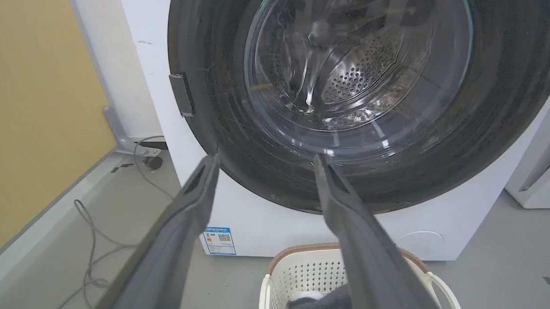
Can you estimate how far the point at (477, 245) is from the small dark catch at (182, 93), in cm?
79.4 centimetres.
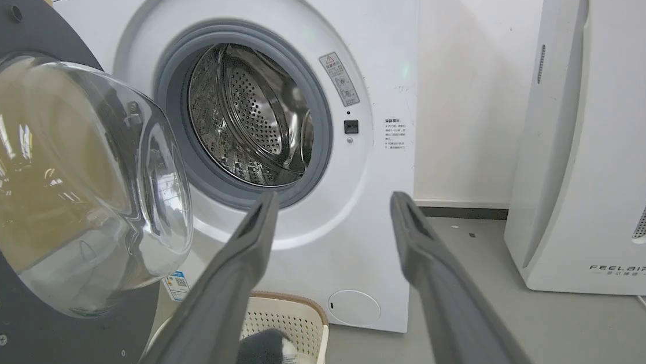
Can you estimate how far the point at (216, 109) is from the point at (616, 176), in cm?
95.2 centimetres.
